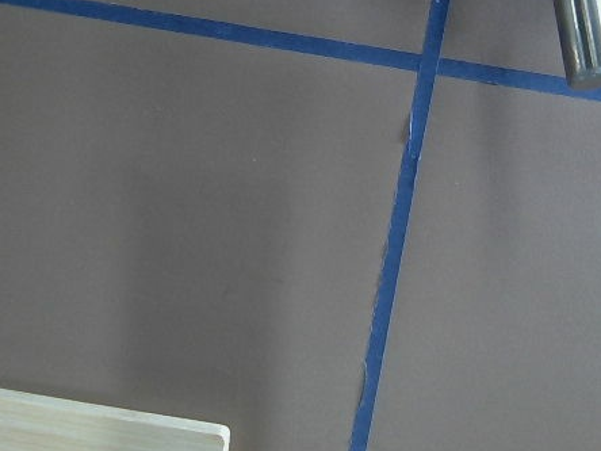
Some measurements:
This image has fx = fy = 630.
i need the depth for the spot at (389, 447)
Use a full sentence.
The estimated depth of the spot at (389, 447) from the camera is 372 millimeters.
Camera-to-spot at (50, 347) range? Use a full sentence.
The spot at (50, 347) sits 384 millimeters from the camera.
How much distance separates the camera from the spot at (56, 104)? Use a full sentence.
The camera's distance to the spot at (56, 104) comes out to 374 millimeters.
Tell me how far into the scene the spot at (379, 309) sits, measured from the camera. Use a full sentence.
The spot at (379, 309) lies at roughly 367 millimeters from the camera.
Would the spot at (77, 19) be more than 600 millimeters from the camera in this shot? (Y/N)
N
Where along the depth axis is the spot at (98, 442), counting from the camera? Use a full sentence.
Measured from the camera, the spot at (98, 442) is 370 millimeters away.
Is the spot at (520, 167) less than 860 millimeters out from the lens? (Y/N)
Y
In the actual world, the spot at (77, 19) is how far from the spot at (56, 104)? Use a full sentence.
The estimated distance from the spot at (56, 104) to the spot at (77, 19) is 52 millimeters.
